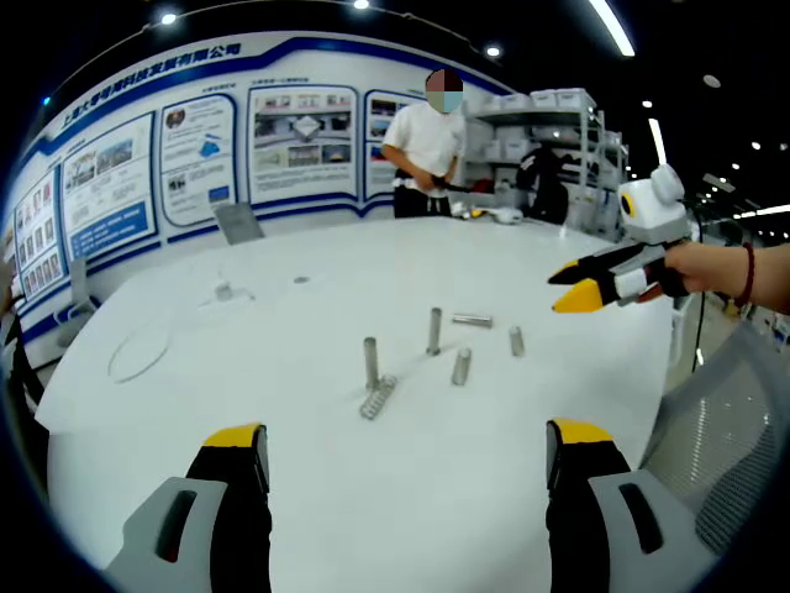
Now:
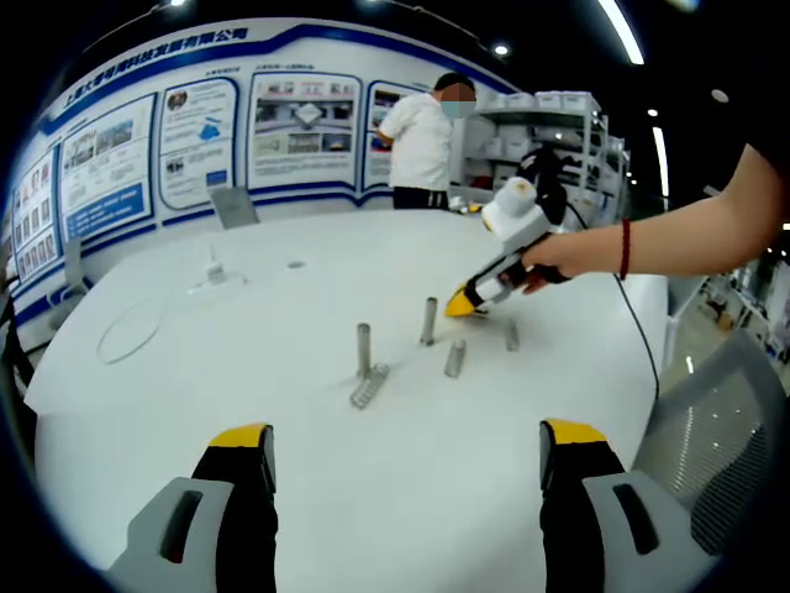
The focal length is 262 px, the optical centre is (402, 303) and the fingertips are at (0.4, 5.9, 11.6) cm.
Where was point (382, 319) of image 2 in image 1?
[387, 331]
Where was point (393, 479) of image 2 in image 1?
[402, 486]
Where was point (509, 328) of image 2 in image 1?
[514, 334]
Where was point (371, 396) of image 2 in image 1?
[379, 407]
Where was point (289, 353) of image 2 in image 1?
[298, 368]
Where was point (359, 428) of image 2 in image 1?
[368, 438]
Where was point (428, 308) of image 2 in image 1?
[433, 318]
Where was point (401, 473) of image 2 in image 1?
[410, 480]
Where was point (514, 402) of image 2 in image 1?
[520, 406]
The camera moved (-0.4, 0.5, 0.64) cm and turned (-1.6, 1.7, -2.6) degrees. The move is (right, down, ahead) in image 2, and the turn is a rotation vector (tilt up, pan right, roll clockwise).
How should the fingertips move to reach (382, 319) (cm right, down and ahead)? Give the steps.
Match in image 1: (387, 331)
Lens distortion: small
Corrected for the turn = (387, 331) rotated by (1.6, -1.7, 2.6) degrees = (378, 323)
Shift in x = 378 - 382 = -4 px, too small to triangulate
Depth: about 34.9 cm
Right of the camera = (x - centre x) * depth / focal length = (382 - 402) * 34.9 / 262 = -2.7 cm
Down from the camera = (y - centre y) * depth / focal length = (319 - 303) * 34.9 / 262 = 2.1 cm
From the fingertips = (right, down, depth) - fingertips = (-2.7, 2.1, 34.9) - (0.4, 5.9, 11.6) = (-3.1, -3.8, 23.3) cm
Between the fingers? no
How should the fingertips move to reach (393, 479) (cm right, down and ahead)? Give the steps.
Match in image 1: (402, 486)
Lens distortion: too large to triangulate
Depth: about 15.6 cm
Right of the camera: about -0.7 cm
Down from the camera: about 12.6 cm
From the fingertips = (right, down, depth) - fingertips = (-0.7, 12.6, 15.6) - (0.4, 5.9, 11.6) = (-1.1, 6.7, 4.0) cm
Between the fingers? no
